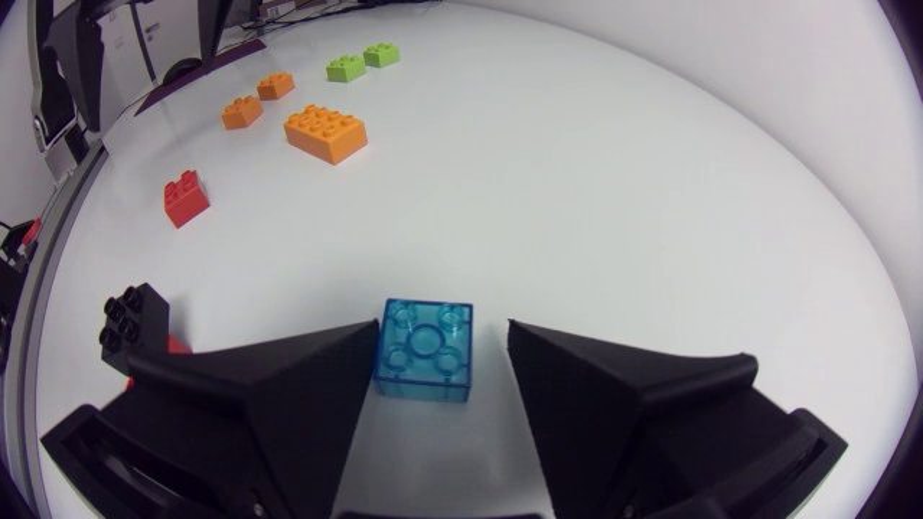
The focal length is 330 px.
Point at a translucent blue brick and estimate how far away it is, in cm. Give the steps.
Position in the image: (424, 339)
Opposite edges: (379, 347), (471, 353)
Apparent size = sqrt((471 - 379)^2 + (353 - 347)^2) = 92 px
True size: about 3.1 cm
Distance = focal length * true size / apparent size = 330 * 3.1 / 92 = 11.1 cm
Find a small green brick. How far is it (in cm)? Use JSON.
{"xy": [348, 67], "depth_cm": 30.3}
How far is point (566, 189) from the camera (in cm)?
18.7
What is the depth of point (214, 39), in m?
0.110
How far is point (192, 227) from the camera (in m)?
0.174
